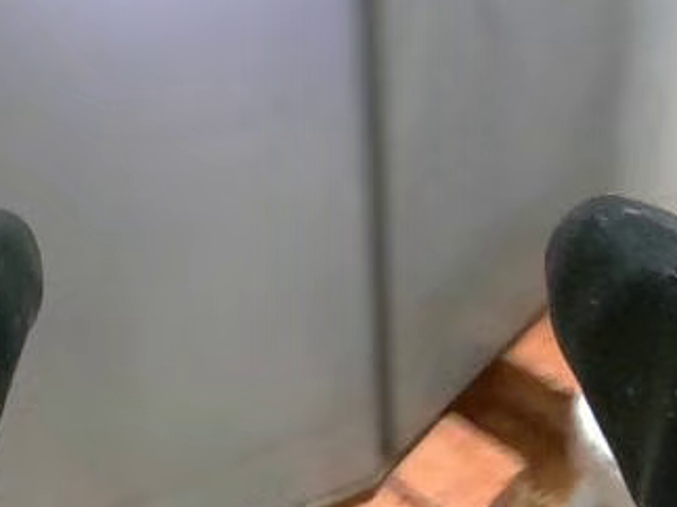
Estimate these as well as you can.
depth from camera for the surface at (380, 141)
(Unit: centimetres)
Around 58.4 centimetres.

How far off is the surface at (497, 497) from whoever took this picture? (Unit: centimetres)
Around 81.9 centimetres.

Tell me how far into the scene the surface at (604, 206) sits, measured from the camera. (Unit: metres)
About 0.104 metres from the camera.

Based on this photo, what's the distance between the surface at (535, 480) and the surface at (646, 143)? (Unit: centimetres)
Close to 37.2 centimetres.

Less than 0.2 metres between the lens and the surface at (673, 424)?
Yes

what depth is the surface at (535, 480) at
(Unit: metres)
Looks like 0.918 metres.

